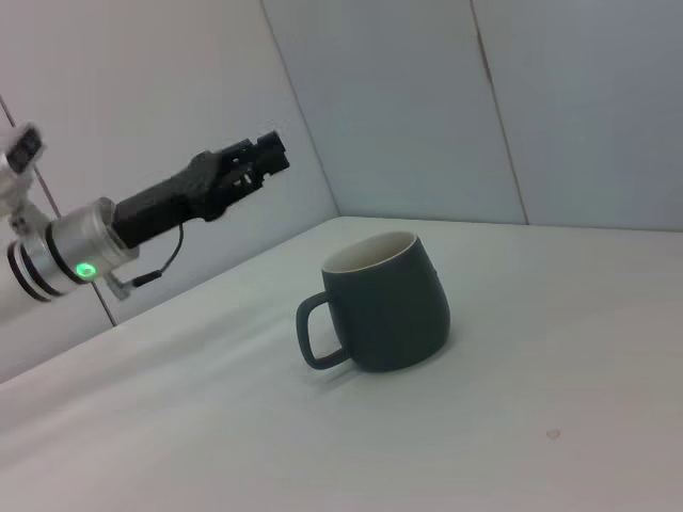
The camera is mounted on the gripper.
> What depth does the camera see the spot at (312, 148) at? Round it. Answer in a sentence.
By my estimate, the spot at (312, 148) is 102 centimetres from the camera.
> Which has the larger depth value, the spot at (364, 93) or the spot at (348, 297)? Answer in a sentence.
When the spot at (364, 93) and the spot at (348, 297) are compared by camera distance, the farther is the spot at (364, 93).
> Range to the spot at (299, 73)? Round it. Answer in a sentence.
Looking through the camera, the spot at (299, 73) is about 94 centimetres away.
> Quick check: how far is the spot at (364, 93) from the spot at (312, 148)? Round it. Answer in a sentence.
Between the spot at (364, 93) and the spot at (312, 148), the distance is 20 centimetres.
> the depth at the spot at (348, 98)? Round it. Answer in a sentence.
The range from the camera to the spot at (348, 98) is 88 centimetres.
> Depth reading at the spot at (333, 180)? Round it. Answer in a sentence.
The distance between the camera and the spot at (333, 180) comes out to 101 centimetres.
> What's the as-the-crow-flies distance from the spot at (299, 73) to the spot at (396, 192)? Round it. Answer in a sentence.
From the spot at (299, 73) to the spot at (396, 192) it is 23 centimetres.
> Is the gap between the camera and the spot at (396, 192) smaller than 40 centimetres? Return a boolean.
False
